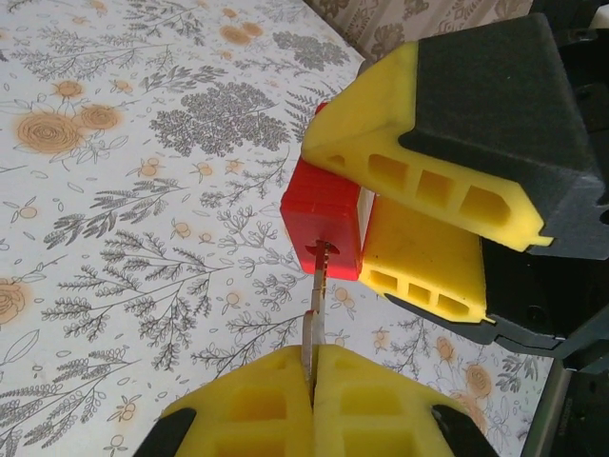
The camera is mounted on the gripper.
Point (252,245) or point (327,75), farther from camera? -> point (327,75)
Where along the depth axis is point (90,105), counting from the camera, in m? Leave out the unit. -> 0.319
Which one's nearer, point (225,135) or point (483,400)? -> point (483,400)
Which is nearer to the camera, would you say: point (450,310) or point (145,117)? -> point (450,310)
